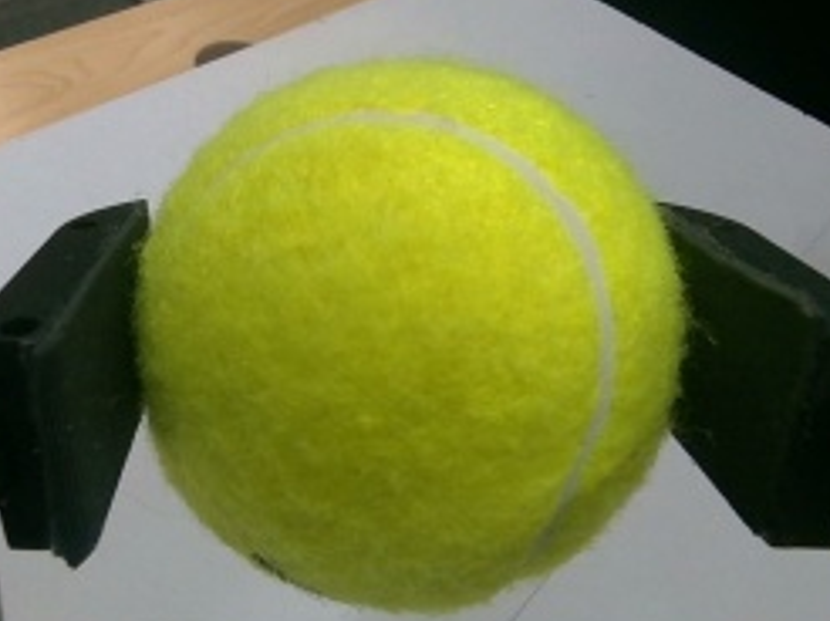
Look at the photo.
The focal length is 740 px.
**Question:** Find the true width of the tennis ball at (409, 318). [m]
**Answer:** About 0.065 metres.

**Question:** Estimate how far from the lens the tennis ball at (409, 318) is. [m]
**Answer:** About 0.074 metres.

